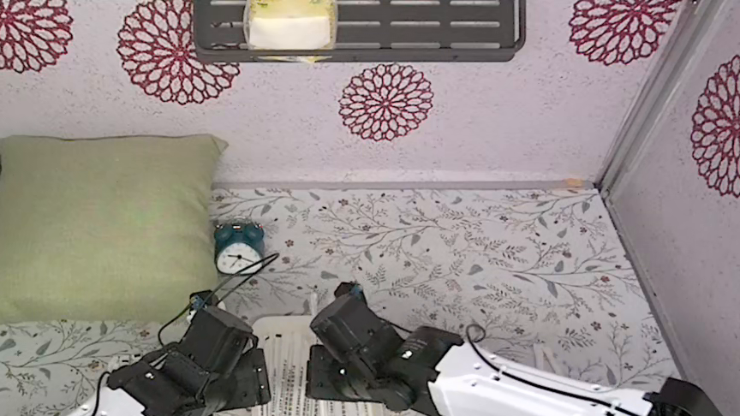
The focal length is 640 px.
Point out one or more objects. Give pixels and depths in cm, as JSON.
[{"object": "yellow sponge pack", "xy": [280, 19], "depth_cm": 92.1}]
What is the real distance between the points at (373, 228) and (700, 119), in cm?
55.3
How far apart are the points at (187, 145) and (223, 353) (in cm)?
58.7
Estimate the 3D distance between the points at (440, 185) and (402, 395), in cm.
73.1
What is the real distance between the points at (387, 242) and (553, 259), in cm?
29.3
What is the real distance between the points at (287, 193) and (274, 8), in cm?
39.5
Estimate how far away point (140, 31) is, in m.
1.04
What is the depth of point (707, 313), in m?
1.01
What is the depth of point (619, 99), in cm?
115.2
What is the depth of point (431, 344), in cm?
62.9
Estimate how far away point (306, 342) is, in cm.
100.6
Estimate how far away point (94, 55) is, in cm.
106.2
